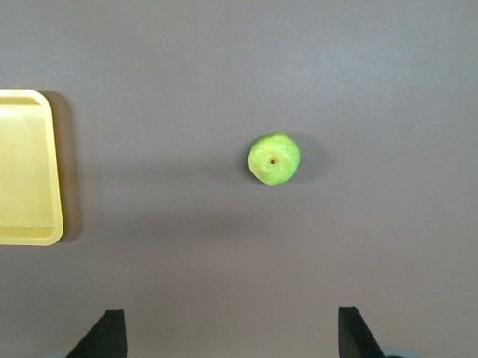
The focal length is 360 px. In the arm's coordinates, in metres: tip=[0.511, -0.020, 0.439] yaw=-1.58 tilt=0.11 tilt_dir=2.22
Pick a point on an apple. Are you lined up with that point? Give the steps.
Apple: pixel (274, 158)
Spot straight below the gripper: (269, 176)
Error right in the picture ≈ 0.008 m
Error up in the picture ≈ 0.027 m
Picture right, in the arm's axes = (cos(yaw), sin(yaw)) = (cos(-1.58), sin(-1.58)) = (-0.009, -1.000)
Picture up, in the arm's axes = (-sin(yaw), cos(yaw)) = (1.000, -0.009)
Move = error right × picture right + error up × picture up = 0.008 × (-0.009, -1.000) + 0.027 × (1.000, -0.009) = (0.027, -0.008) m
New position = tip + move = (0.511, -0.020) + (0.027, -0.008) = (0.538, -0.028) m
Length of the move = √(0.027² + (-0.008)²) = 0.028 m
Lined up (within 0.02 m)? 0.028 ≥ 0.02, so no
